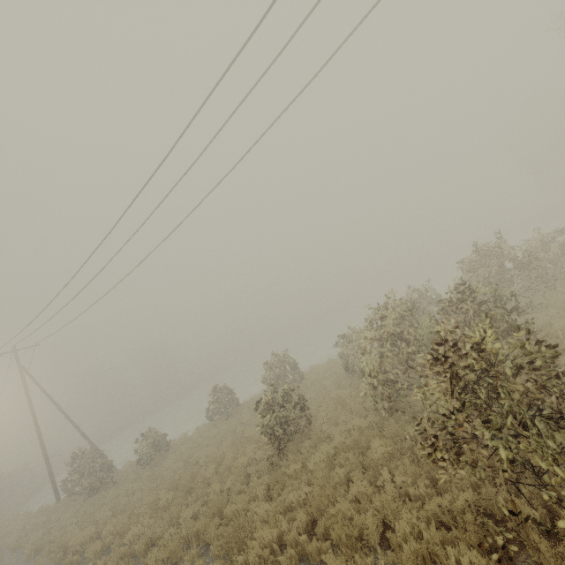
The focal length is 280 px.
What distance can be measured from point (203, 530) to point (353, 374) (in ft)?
30.7

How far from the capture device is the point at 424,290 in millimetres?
15359

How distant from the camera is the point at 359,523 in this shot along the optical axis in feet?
19.4

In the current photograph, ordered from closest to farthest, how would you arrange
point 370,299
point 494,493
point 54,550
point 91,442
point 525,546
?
point 525,546, point 494,493, point 54,550, point 91,442, point 370,299

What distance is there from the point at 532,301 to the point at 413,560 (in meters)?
13.4

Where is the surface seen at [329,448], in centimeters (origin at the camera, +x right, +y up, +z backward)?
(151, -531, -901)

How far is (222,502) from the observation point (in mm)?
8914

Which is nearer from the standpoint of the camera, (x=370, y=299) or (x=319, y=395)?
(x=319, y=395)

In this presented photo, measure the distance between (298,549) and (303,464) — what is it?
305cm

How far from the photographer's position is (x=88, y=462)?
1953cm

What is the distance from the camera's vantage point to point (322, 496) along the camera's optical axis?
7086 mm

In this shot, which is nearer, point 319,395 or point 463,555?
point 463,555

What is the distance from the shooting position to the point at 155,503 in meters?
11.4

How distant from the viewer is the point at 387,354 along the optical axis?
384 inches

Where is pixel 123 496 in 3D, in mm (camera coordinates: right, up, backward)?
(-8412, -11302, -14914)

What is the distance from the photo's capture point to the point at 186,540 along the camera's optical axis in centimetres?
861

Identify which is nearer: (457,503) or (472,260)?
(457,503)

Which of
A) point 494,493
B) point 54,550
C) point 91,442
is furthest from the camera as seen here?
point 91,442

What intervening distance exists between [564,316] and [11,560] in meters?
27.8

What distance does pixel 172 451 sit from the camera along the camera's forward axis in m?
18.6

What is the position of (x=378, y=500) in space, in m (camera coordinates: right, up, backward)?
(2.07, -4.70, -6.10)
